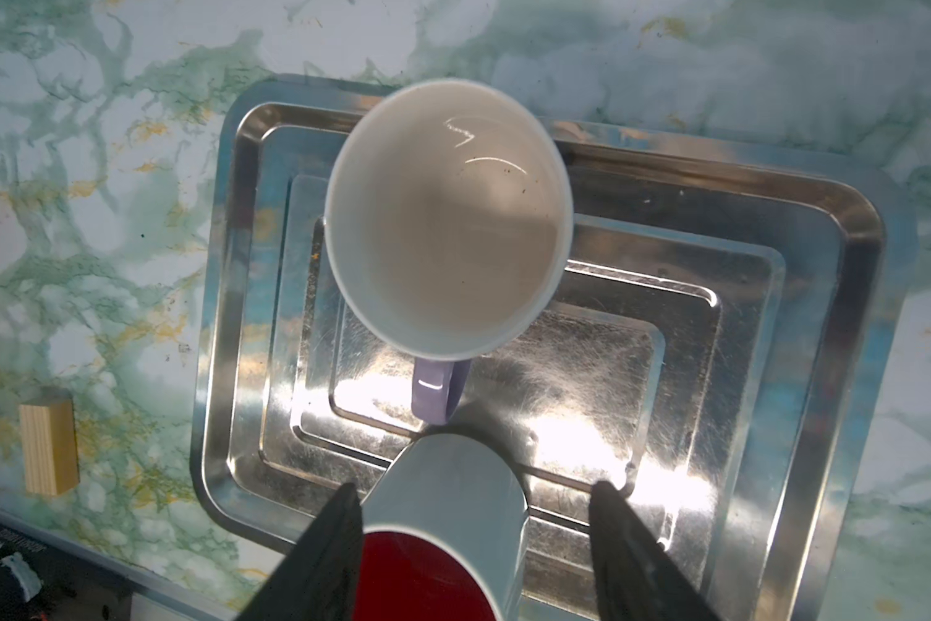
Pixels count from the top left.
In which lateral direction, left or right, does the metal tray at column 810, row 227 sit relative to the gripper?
right
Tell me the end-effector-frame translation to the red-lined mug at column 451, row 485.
left by 0.6 cm / down by 7.2 cm / forward by 6.0 cm
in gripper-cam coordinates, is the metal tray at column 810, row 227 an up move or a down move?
up
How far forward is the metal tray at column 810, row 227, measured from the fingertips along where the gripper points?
approximately 11.9 cm
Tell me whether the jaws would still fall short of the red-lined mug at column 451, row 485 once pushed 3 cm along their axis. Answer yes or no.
yes
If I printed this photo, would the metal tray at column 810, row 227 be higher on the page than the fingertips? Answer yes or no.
yes
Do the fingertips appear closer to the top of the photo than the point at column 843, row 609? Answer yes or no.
yes
